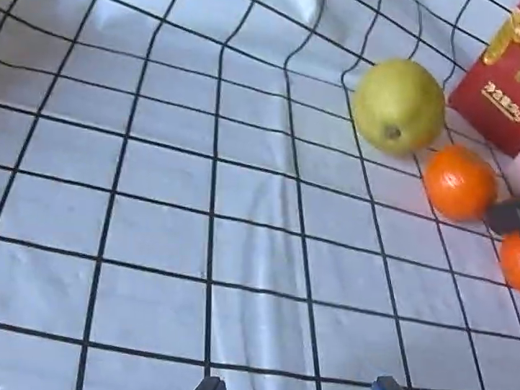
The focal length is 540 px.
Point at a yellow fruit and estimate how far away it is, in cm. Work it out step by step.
Pixel: (396, 106)
Edges: (360, 81), (438, 133)
Size in pixels = sqrt((438 - 360)^2 + (133 - 81)^2) = 94 px
Actual size: about 5.7 cm
Distance = focal length * actual size / size in pixels = 540 * 5.7 / 94 = 32.7 cm
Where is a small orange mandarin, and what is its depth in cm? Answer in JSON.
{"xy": [460, 184], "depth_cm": 30.9}
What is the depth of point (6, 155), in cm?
21.7
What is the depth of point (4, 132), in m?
0.224
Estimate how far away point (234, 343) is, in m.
0.212
